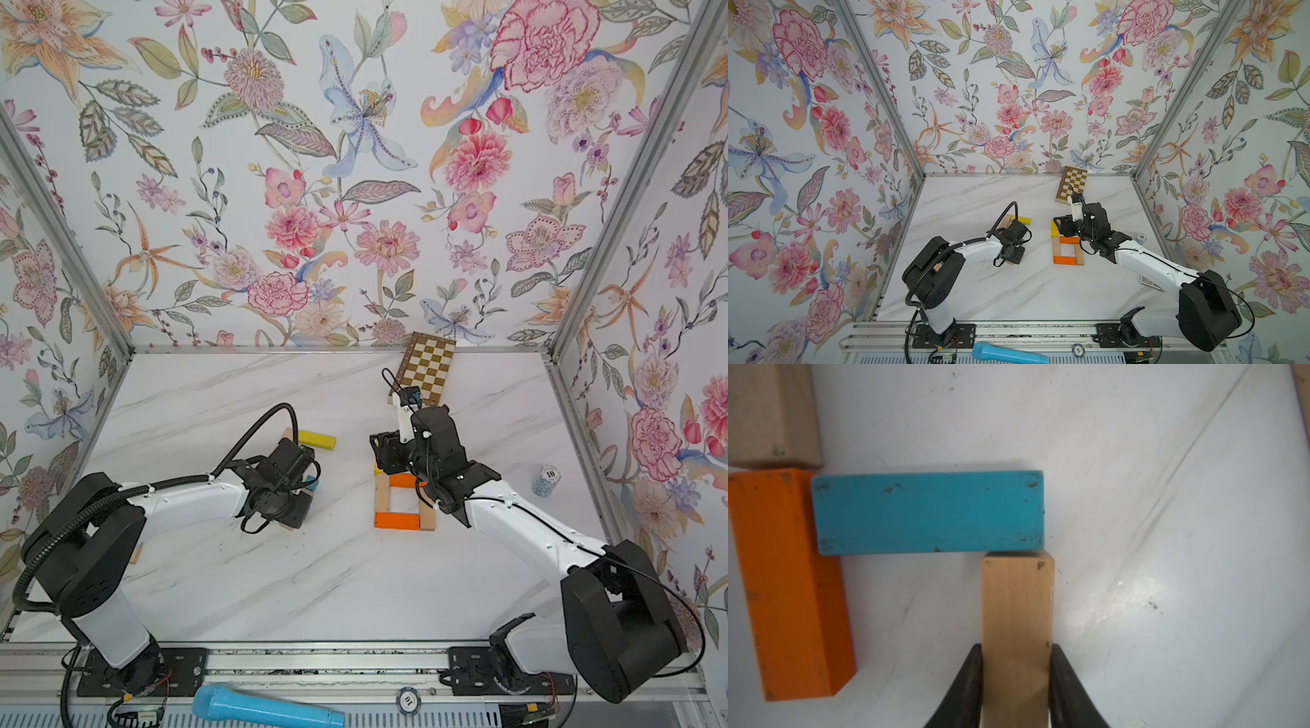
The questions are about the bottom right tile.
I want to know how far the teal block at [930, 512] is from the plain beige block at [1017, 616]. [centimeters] 5 centimeters.
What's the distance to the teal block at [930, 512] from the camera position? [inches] 3 inches.
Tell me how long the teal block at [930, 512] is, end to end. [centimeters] 9 centimeters.
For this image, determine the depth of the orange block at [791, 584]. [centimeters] 8 centimeters.
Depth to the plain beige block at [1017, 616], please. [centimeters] 8 centimeters.
